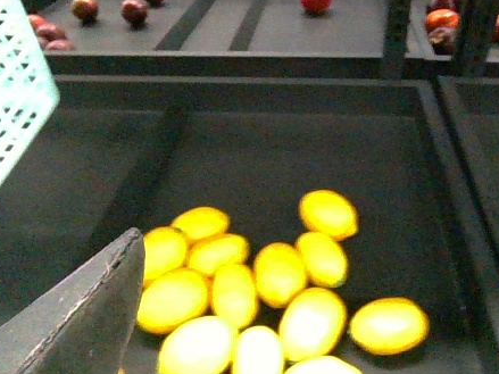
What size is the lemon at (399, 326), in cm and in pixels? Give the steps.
Actual size ≈ 9.0 cm
Endpoints: (349, 326), (429, 326)
Size in the image = 429 - 349 = 80 px
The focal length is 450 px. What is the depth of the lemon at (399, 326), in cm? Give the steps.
Depth = focal length · actual size / size in the image = 450 · 9.0 / 80 = 50.6 cm
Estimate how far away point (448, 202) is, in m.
0.654
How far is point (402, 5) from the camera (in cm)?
83.8
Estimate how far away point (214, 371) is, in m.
0.458
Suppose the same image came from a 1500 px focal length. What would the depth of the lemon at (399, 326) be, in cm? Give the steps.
Depth = focal length · actual size / size in the image = 1500 · 9.0 / 80 = 168.8 cm
